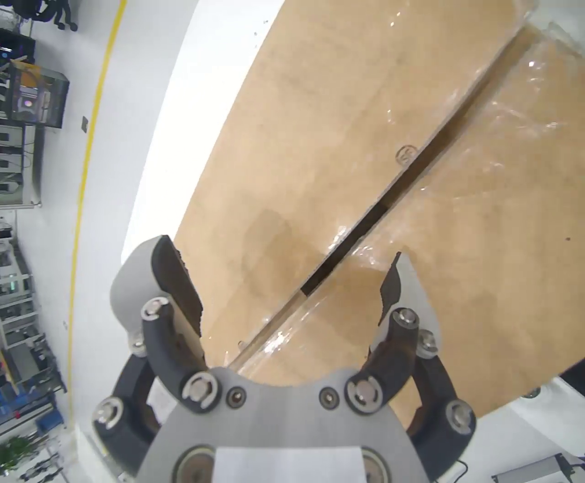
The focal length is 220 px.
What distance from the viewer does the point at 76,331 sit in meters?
2.602

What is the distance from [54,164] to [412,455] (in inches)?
131.12

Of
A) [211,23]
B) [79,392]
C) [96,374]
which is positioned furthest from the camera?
[79,392]

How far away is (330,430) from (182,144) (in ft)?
1.527

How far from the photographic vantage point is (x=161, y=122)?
41.6 centimetres

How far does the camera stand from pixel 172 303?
0.087 meters

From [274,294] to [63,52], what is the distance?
319.9cm

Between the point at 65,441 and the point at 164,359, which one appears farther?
the point at 65,441

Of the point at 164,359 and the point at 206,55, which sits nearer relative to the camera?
the point at 164,359

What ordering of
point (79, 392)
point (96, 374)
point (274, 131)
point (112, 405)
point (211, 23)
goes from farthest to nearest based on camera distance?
point (79, 392) → point (96, 374) → point (211, 23) → point (274, 131) → point (112, 405)

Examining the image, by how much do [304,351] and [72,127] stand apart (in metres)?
2.799

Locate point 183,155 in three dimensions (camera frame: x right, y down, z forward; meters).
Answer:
(-0.191, -0.165, 0.406)

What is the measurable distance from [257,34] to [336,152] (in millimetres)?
312

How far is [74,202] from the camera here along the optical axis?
6.621 ft

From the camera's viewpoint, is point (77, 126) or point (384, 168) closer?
point (384, 168)

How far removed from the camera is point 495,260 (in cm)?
10.0

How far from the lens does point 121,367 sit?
6.942 ft

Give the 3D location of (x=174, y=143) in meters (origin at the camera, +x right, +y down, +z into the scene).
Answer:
(-0.212, -0.192, 0.411)

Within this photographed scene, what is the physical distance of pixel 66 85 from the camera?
1.767 metres

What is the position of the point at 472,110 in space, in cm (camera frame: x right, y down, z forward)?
(8.7, -6.1, 9.4)

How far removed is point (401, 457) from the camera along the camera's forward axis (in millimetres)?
46

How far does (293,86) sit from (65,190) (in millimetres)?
2988

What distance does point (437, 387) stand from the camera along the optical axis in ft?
0.227
